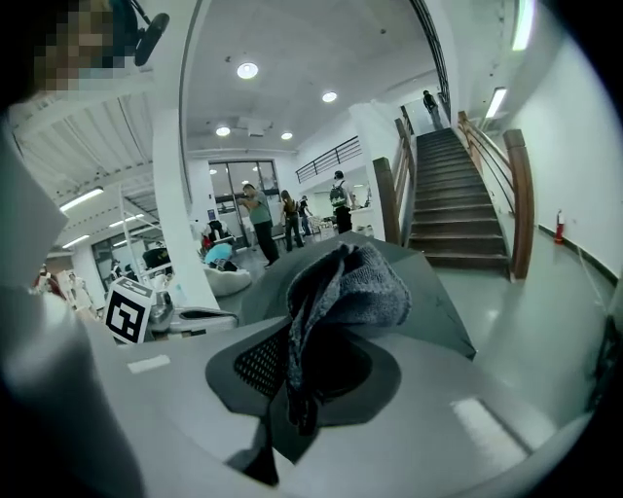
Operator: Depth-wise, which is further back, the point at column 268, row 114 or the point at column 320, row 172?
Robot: The point at column 320, row 172.
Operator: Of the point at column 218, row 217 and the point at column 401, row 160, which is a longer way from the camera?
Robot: The point at column 218, row 217.
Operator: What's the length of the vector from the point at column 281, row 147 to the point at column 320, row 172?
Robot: 2.72m.
